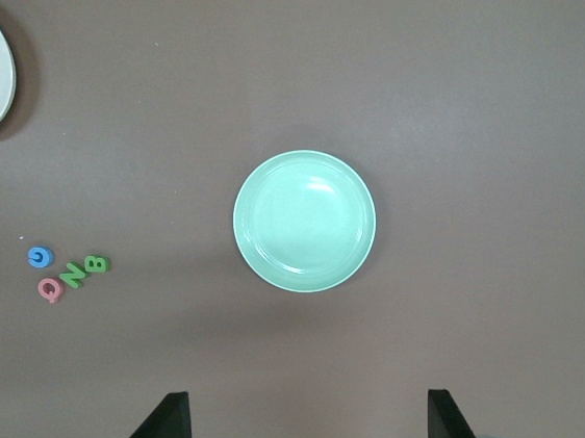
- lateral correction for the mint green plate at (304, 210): Left.
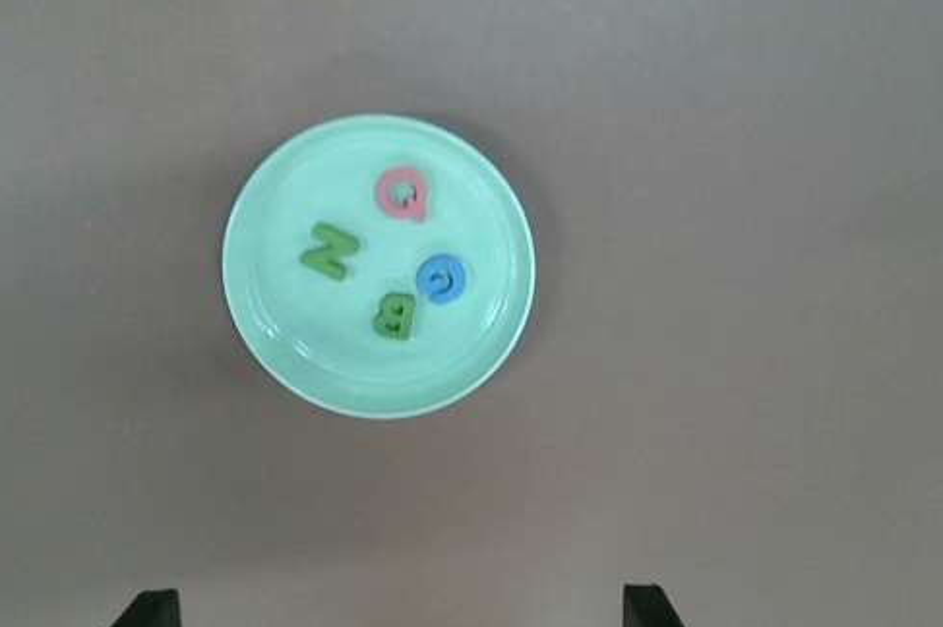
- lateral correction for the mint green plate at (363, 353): Left.
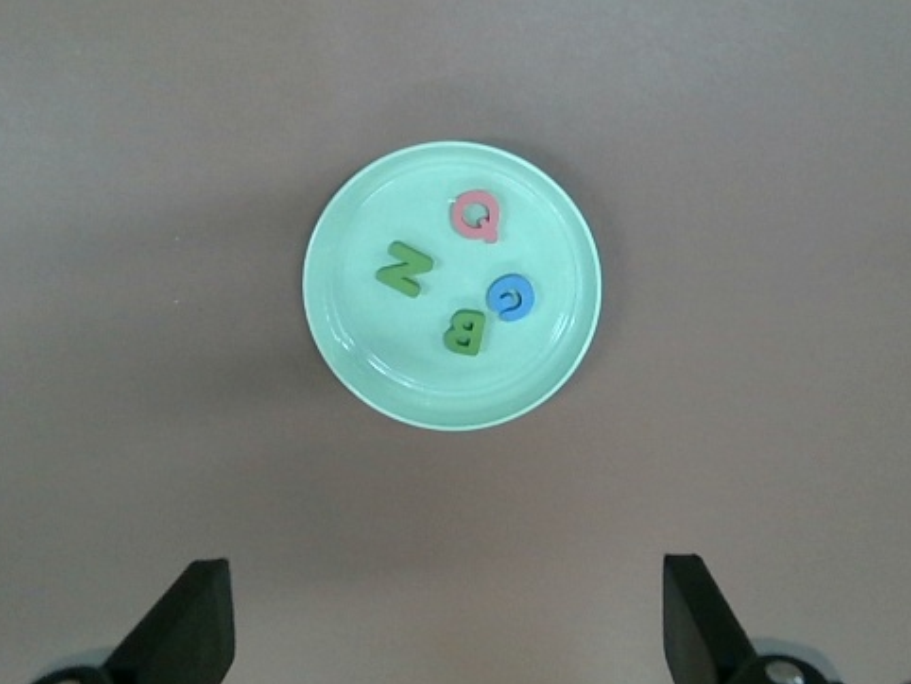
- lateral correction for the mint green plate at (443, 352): Left.
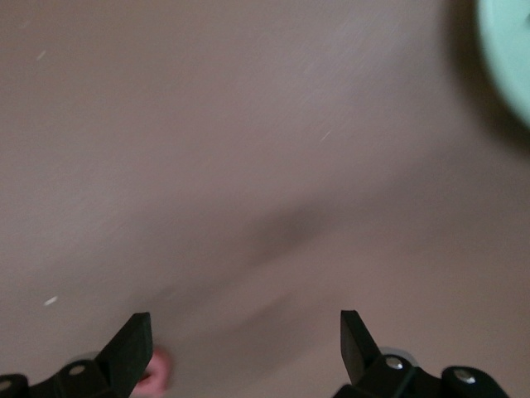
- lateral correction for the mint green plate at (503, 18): Right.
